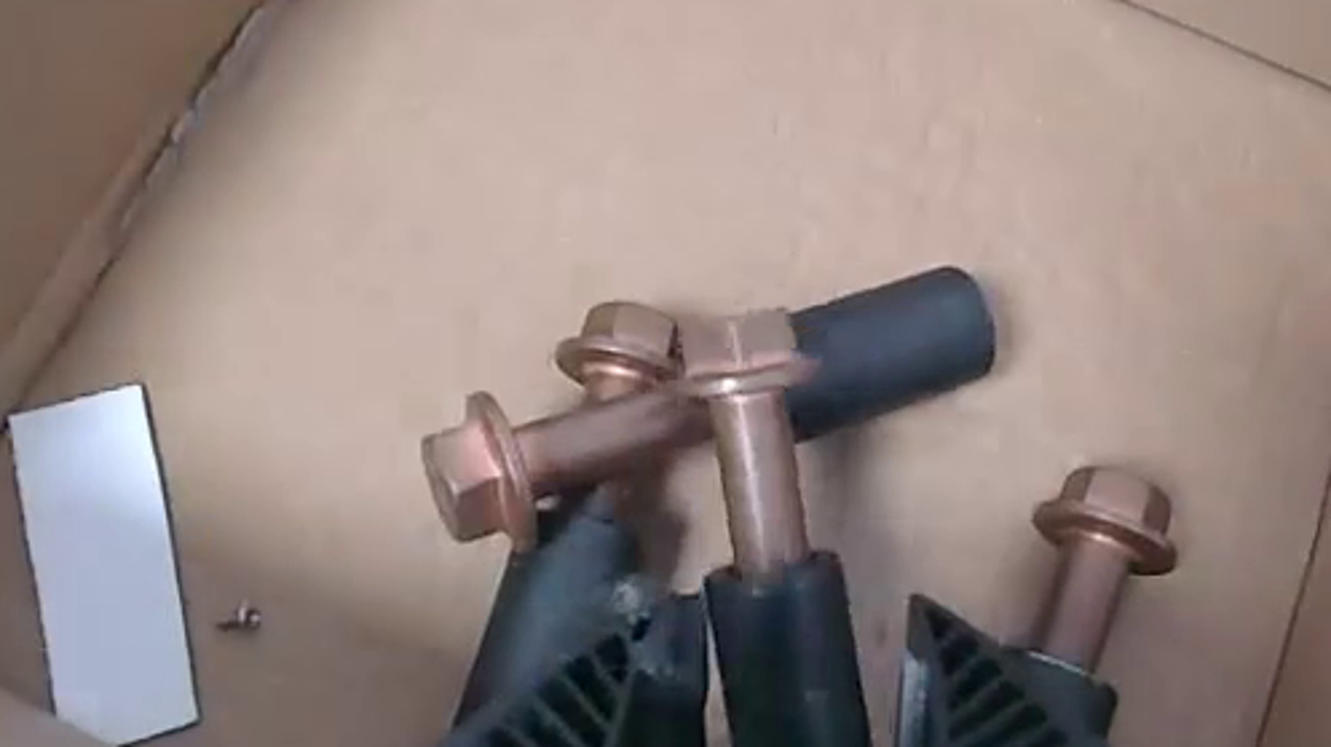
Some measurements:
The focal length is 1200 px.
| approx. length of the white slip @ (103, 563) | 5.0 cm |
